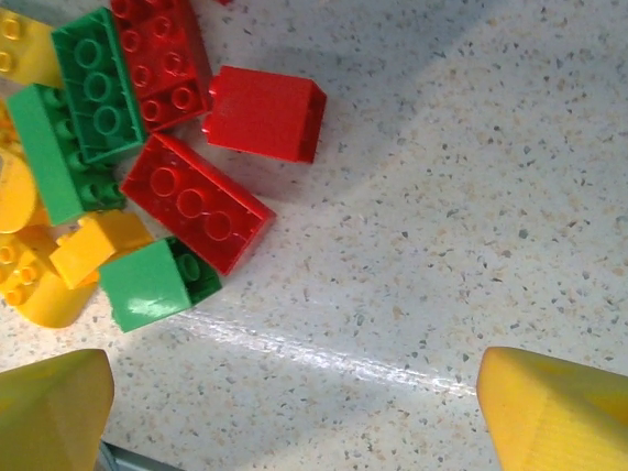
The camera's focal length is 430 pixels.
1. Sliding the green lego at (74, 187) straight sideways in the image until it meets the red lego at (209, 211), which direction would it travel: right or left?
Right.
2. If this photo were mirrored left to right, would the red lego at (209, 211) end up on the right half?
Yes.
